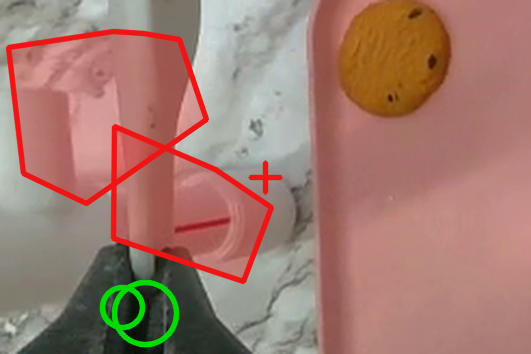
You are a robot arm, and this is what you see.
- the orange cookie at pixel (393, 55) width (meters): 0.04
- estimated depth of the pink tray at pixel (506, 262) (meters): 0.29
